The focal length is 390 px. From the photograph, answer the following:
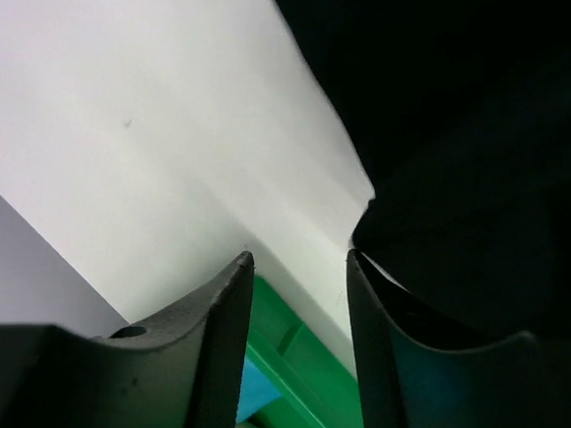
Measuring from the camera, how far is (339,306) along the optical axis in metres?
0.273

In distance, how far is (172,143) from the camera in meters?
0.270

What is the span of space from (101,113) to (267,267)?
0.166 meters

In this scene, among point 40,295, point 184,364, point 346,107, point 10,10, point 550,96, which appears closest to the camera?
point 184,364

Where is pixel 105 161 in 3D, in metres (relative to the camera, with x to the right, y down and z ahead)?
(-0.142, -0.041, 0.308)

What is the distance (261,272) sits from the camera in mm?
290

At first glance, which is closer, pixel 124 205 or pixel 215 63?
pixel 215 63

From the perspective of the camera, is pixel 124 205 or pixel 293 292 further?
pixel 124 205

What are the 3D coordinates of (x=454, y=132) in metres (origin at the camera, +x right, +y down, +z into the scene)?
(0.082, -0.040, 0.183)

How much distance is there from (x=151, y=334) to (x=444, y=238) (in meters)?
0.174

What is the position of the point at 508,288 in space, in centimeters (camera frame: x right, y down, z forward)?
(12.2, 4.1, 20.4)

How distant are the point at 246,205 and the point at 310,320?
0.329ft

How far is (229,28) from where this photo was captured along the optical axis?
0.708ft

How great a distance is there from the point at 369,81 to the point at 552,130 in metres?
0.087

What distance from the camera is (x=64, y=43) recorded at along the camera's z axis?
0.896ft

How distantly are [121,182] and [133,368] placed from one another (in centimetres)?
29.1

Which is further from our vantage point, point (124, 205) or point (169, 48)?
point (124, 205)

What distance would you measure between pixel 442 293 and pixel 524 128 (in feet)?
0.330

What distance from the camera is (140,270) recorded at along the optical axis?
13.92 inches

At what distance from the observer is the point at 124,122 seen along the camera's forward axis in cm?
28.1

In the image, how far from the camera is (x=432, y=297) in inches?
8.72

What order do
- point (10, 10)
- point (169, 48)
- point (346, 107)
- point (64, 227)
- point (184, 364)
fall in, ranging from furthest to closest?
point (64, 227), point (10, 10), point (169, 48), point (346, 107), point (184, 364)

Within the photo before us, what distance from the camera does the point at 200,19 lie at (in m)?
0.221
